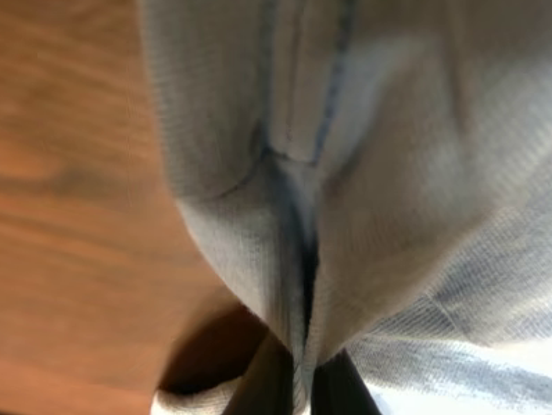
Relative to the gripper, the gray garment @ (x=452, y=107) is on the right.
